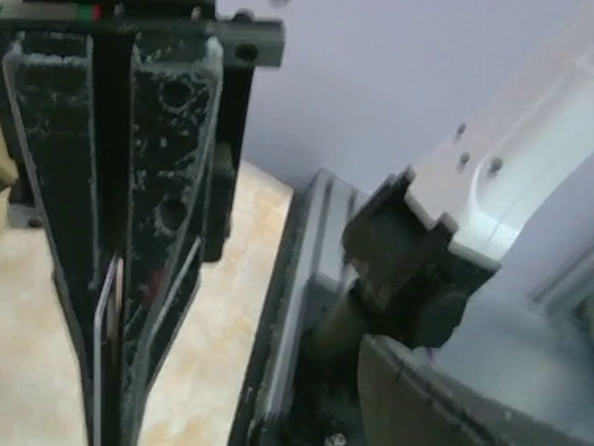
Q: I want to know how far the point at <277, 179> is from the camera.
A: Looks like 31.9 inches.
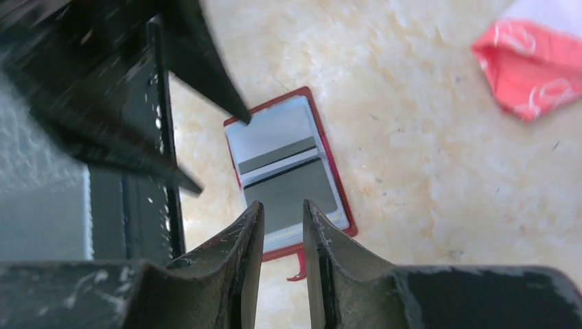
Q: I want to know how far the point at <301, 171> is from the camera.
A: Looks like 11.2 inches.
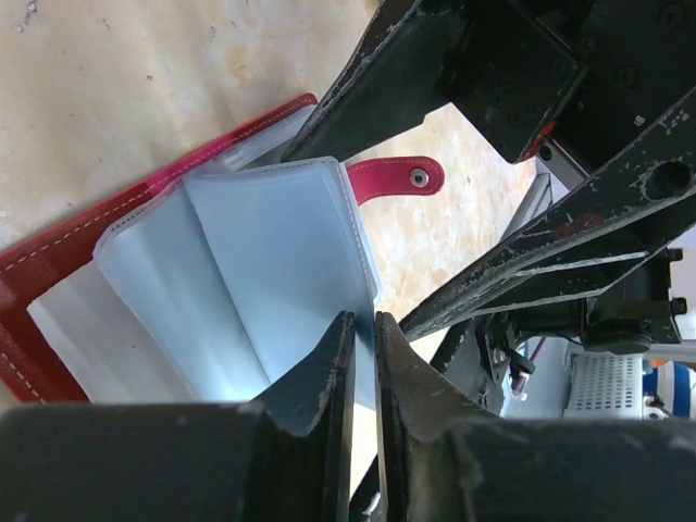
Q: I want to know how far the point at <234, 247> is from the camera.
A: Looks like 6.0 inches.
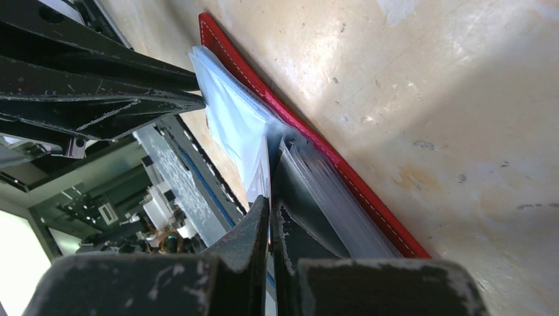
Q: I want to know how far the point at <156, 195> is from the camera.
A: Looks like 40.5 inches.
